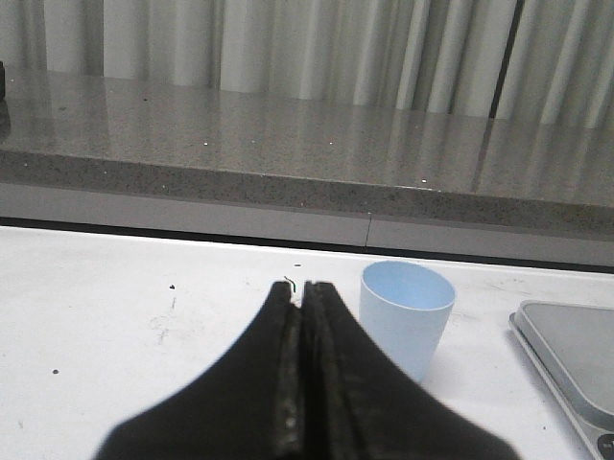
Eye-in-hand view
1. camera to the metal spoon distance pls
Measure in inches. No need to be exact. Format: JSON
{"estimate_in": null}
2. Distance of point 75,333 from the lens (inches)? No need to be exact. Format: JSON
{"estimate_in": 16}
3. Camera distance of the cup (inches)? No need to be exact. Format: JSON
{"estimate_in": 14}
